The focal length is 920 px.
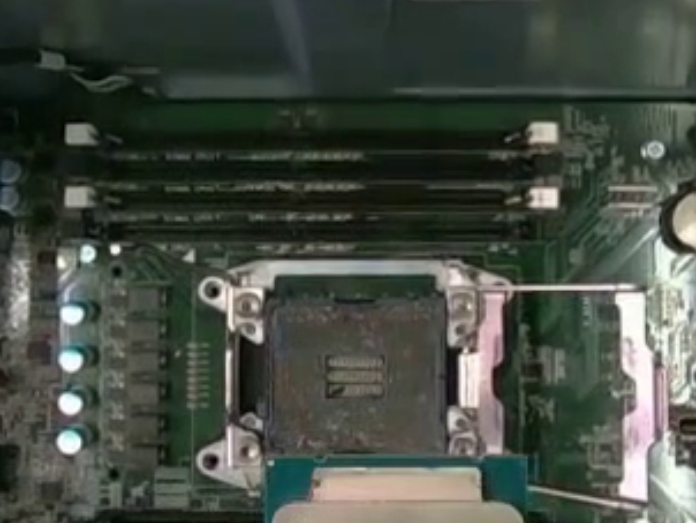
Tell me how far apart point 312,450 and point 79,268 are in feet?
0.319

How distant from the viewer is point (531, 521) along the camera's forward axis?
0.155m

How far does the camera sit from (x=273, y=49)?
25.1 cm

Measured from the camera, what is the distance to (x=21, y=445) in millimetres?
302

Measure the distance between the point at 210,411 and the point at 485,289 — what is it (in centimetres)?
9.8

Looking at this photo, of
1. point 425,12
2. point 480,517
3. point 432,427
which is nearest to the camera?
point 480,517

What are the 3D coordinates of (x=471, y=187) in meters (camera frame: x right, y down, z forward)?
(0.040, -0.024, 0.301)

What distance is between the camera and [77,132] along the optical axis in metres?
0.286

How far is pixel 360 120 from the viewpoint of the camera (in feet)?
0.992

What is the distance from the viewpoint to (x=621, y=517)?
0.300 m

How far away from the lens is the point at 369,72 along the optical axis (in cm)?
27.1

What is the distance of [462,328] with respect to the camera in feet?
0.973

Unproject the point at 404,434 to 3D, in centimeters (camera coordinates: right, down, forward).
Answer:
(1.8, 5.5, 29.6)

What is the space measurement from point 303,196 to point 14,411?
0.119 m

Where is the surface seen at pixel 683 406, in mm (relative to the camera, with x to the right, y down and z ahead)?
(110, 47, 300)

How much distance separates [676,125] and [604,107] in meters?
0.024

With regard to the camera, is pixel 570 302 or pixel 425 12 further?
pixel 570 302

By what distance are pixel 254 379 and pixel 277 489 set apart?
0.476 feet

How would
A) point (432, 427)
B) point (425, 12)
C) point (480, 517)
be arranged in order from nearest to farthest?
point (480, 517) < point (425, 12) < point (432, 427)

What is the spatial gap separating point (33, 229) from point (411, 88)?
0.133 m

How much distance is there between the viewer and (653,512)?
300 millimetres

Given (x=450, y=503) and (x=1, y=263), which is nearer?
(x=450, y=503)

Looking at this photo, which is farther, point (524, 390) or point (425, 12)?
point (524, 390)
